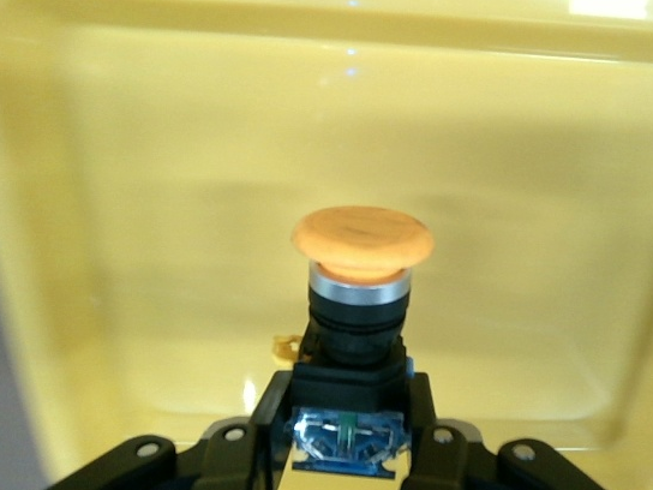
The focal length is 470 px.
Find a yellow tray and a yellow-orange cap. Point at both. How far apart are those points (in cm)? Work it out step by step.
Yellow tray: pixel (193, 102), depth ≈ 19.7 cm
Yellow-orange cap: pixel (361, 244), depth ≈ 12.9 cm
Gap across the image ≈ 9.5 cm
Depth gap = 19.7 − 12.9 = 6.8 cm
Total distance = √(gap across the image² + depth gap²) = √(9.5² + 6.8²) = 11.7 cm
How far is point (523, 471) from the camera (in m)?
0.102
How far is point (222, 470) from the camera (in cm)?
10.4
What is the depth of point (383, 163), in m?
0.211
